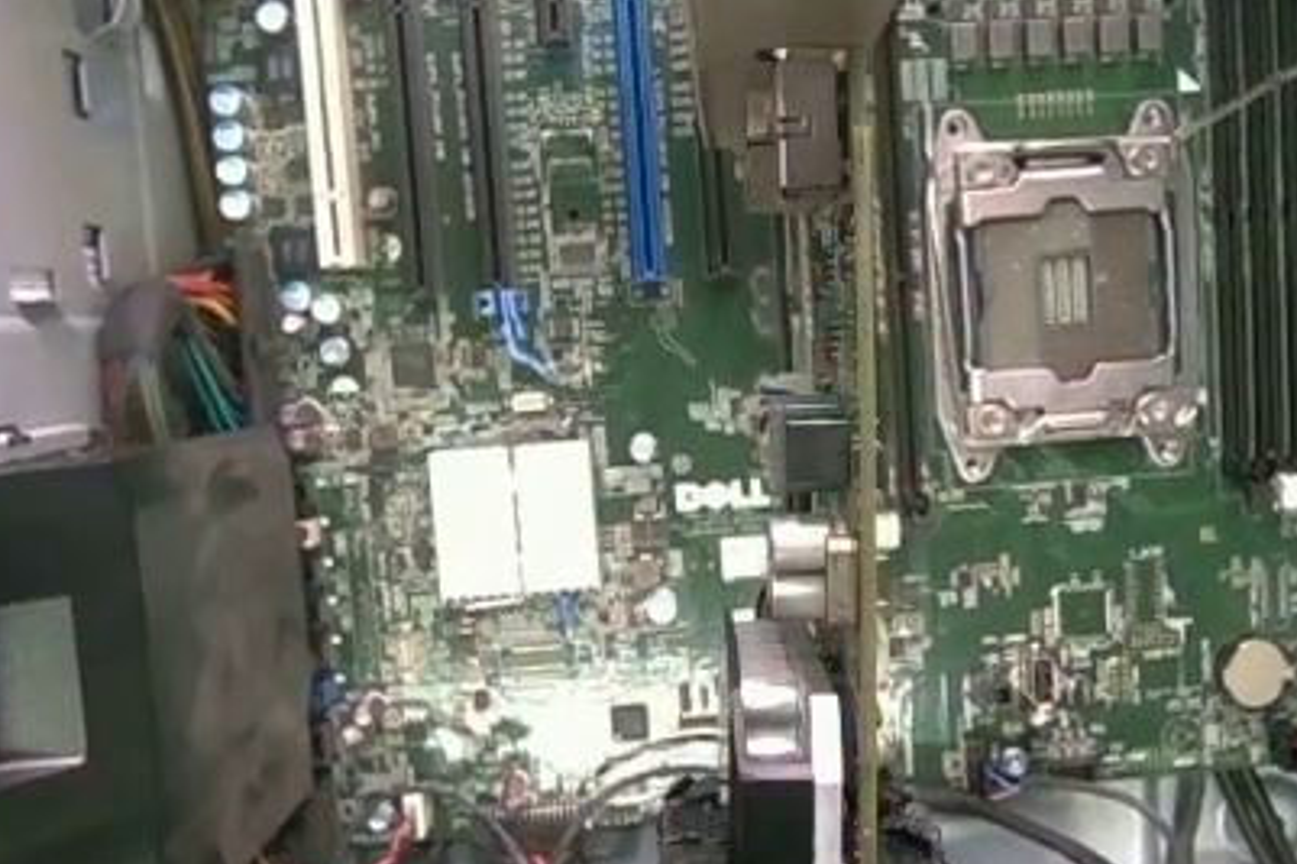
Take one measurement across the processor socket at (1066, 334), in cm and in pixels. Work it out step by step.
Real span ≈ 8.2 cm
Edge pixels: (1056, 145), (1072, 439)
Span in the image = √((1072 − 1056)² + (439 − 145)²) = 294 px
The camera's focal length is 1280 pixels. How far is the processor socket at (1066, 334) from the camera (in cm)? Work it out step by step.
Depth = focal length × real span / span in the image = 1280 × 8.2 / 294 = 35.7 cm
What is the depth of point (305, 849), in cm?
33.2
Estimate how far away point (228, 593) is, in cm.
28.2
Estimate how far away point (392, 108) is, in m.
0.344
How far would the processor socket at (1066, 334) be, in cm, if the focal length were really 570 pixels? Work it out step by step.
Depth = focal length × real span / span in the image = 570 × 8.2 / 294 = 15.9 cm
